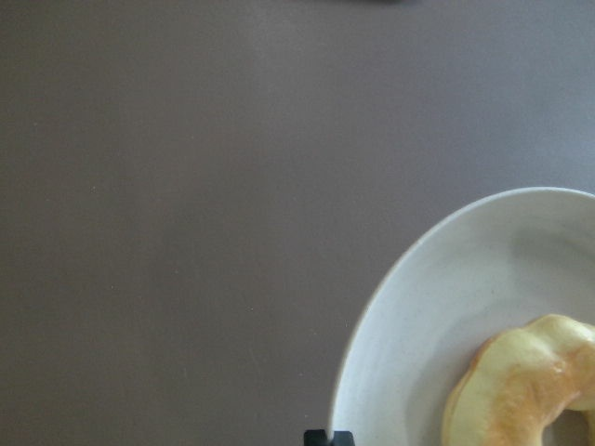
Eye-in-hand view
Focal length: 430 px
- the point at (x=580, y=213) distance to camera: 19.0 centimeters.
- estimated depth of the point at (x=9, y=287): 23.5 centimeters.
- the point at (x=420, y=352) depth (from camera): 18.3 centimeters.
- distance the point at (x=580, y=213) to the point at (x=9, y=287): 28.8 centimeters.
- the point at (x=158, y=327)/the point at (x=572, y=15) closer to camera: The point at (x=158, y=327).
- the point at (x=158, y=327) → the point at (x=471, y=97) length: 29.2 centimeters.
